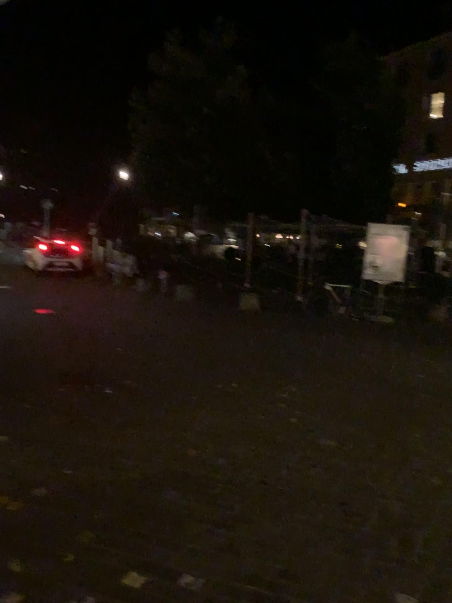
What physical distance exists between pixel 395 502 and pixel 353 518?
0.41 metres

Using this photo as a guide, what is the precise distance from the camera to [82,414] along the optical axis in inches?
182

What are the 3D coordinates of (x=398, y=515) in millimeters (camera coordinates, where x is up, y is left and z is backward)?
(-1351, -1057, -3072)

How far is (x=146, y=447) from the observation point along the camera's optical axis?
3943mm

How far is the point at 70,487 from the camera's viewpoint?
3230 millimetres

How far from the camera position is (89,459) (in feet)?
12.0

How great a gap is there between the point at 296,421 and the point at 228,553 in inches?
85.4

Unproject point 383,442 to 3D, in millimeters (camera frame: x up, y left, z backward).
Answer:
(-1245, -1335, -4227)

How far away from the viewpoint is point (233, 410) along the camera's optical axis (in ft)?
16.4

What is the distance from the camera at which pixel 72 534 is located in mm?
2703

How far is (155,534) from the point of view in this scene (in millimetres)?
2742

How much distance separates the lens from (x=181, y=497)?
125 inches

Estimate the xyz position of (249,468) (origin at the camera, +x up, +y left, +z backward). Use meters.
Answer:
(-1.26, -0.18, -3.64)

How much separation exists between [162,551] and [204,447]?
1.42 meters

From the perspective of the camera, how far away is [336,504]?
3.16 m
